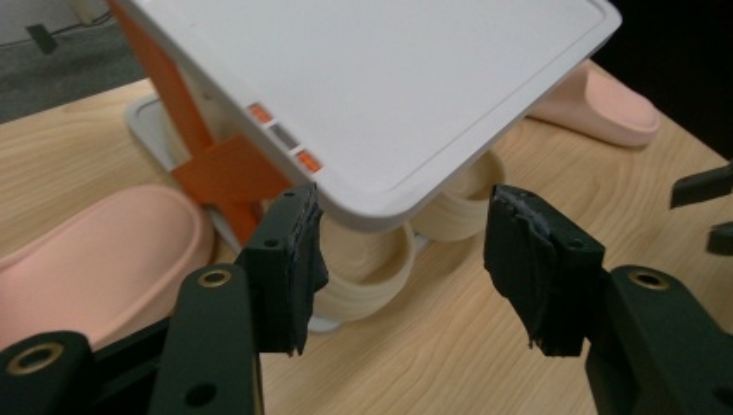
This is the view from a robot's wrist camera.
Point column 367, row 18 sits 17.6 centimetres from the camera.
Point column 521, row 161 sits 39.9 centimetres from the camera.
Point column 585, row 147 sits 43.2 centimetres from the camera.
Point column 317, row 187 sits 12.4 centimetres from the camera.
Point column 569, row 268 sits 7.2 centimetres from the camera.
Point column 407, row 75 sits 16.3 centimetres from the camera.
The camera's distance to point column 222, row 159 comes out to 18.1 centimetres.
The 3D distance between point column 222, row 159 and point column 317, row 187 comes to 8.0 centimetres.
